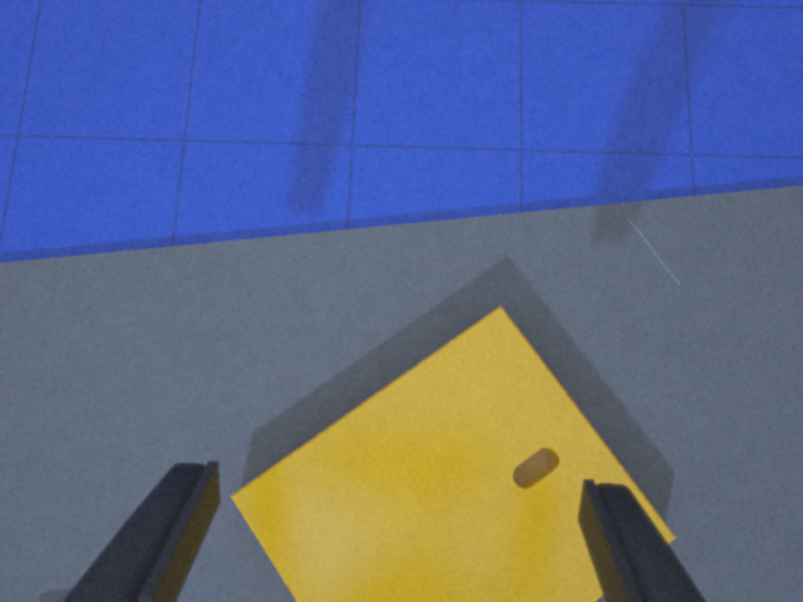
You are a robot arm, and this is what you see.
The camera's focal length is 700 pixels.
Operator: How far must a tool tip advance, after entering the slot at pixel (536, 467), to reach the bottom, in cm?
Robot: about 0.5 cm
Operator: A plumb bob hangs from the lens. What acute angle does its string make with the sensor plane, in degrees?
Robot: about 77 degrees
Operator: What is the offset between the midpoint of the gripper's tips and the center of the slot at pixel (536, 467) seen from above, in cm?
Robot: about 2.9 cm
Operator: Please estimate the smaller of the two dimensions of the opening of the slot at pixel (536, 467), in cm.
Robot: about 0.5 cm
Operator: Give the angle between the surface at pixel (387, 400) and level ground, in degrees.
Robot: about 0 degrees
